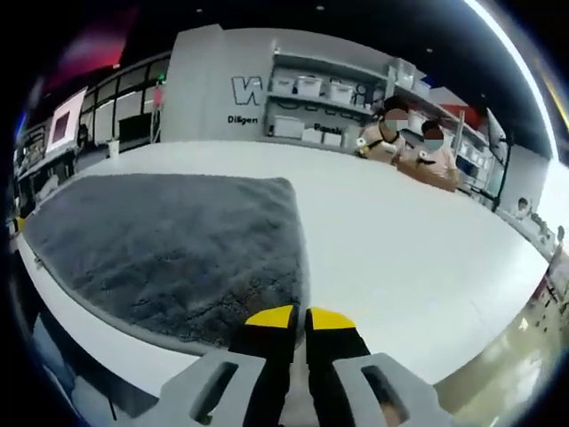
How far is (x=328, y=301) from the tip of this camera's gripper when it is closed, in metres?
0.016

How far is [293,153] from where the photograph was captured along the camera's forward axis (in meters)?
0.782

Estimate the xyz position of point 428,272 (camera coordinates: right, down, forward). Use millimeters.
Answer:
(156, 59, 173)

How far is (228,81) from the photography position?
6.908 ft

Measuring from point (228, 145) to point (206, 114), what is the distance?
2.204 meters

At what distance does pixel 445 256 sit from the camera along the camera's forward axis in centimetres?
20.6

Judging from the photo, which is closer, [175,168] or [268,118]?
[175,168]

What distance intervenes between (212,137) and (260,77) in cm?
116.9

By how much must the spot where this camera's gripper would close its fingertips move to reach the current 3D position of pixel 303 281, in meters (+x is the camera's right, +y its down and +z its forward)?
(-0.004, -0.008, 0.016)

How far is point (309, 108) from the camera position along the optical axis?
95.56 inches

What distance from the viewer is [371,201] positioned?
35.6 centimetres

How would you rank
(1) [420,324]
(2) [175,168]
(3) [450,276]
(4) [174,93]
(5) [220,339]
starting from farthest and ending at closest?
(4) [174,93] → (2) [175,168] → (3) [450,276] → (1) [420,324] → (5) [220,339]

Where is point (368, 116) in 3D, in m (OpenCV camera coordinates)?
(1.160, -1.647, 2.468)

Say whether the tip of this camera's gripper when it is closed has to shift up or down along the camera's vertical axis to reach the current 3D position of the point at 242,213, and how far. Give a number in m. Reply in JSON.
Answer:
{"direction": "up", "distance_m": 0.065}

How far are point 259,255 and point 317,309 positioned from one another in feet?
0.260

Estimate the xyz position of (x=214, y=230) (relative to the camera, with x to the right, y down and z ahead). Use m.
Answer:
(-0.086, 0.010, 0.188)

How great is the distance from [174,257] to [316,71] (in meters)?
3.000

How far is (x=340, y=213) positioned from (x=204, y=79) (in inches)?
122.71

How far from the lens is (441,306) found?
126 millimetres

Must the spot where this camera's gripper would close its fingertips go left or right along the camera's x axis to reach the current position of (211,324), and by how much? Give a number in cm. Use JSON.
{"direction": "left", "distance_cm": 6.3}

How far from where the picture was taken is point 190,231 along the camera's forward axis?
180 mm

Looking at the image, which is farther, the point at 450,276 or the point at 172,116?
the point at 172,116

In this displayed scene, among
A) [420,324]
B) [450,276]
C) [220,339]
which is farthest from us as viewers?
[450,276]

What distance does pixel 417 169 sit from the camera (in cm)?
83.5

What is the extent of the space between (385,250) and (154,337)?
0.781ft

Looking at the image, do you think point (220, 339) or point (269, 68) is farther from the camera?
point (269, 68)

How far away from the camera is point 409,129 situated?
2.142 meters
